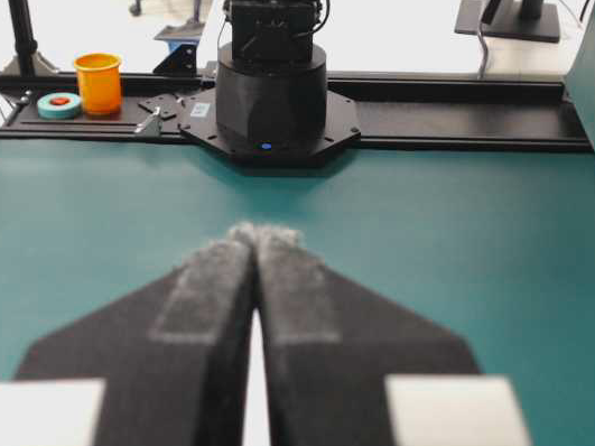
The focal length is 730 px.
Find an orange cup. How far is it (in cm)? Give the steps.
Pixel: (98, 68)
Endpoints: (78, 84), (119, 83)
Size in pixels = √((119 − 78)² + (84 − 83)²) = 41 px
True size ≈ 5.0 cm
Depth = focal length × true size / size in pixels = 730 × 5.0 / 41 = 89.0 cm
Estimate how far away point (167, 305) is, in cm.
11.1
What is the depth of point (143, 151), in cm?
80.7
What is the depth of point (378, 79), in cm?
95.5
